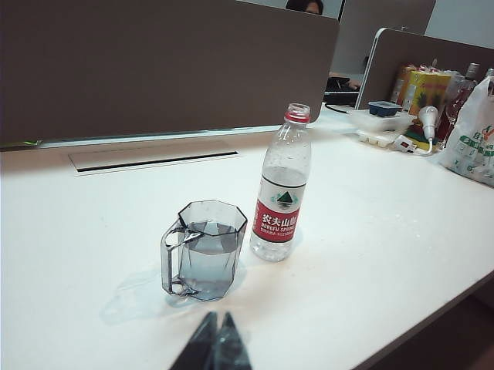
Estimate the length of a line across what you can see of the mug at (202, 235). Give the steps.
Real size ≈ 12.7 cm
Opposite edges: (189, 299), (211, 199)
Size in the image = √((211 − 189)² + (299 − 199)²) = 102 px
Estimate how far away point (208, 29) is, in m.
0.84
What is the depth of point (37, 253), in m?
0.47
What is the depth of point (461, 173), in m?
1.01
